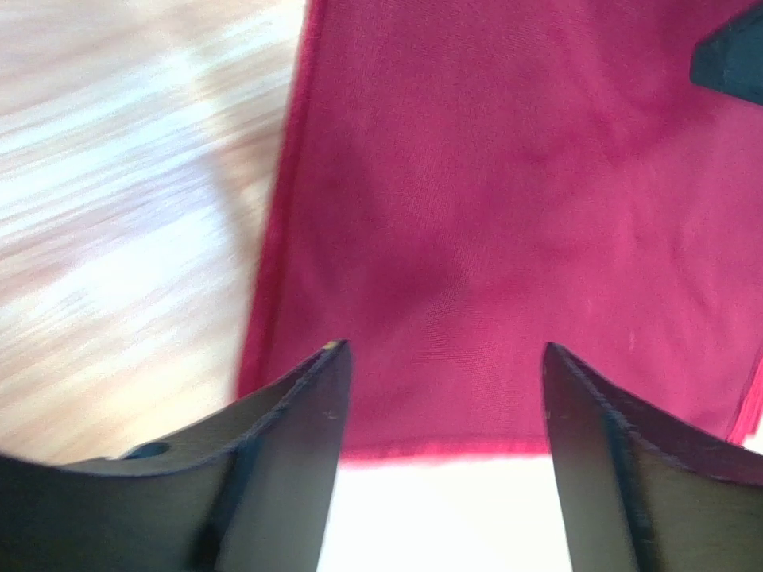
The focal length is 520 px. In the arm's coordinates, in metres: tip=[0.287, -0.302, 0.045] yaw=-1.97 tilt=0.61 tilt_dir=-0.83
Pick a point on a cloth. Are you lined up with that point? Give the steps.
Cloth: at (535, 195)
Spot straight below the gripper: (417, 311)
Gap right in the image ≈ 0.043 m
Gap up in the image ≈ 0.041 m
Image right, in the arm's axes = (cos(yaw), sin(yaw)) = (cos(-1.97), sin(-1.97)) = (-0.389, -0.921)
Image up, in the arm's axes = (-sin(yaw), cos(yaw)) = (0.921, -0.389)
Move = gap right × image right + gap up × image up = 0.043 × (-0.389, -0.921) + 0.041 × (0.921, -0.389) = (0.021, -0.056) m
Target = tip + move = (0.287, -0.302) + (0.021, -0.056) = (0.308, -0.358) m
Distance to move = √(0.021² + (-0.056)²) = 0.060 m
Lined up (within 0.02 m)? 0.060 ≥ 0.02, so no
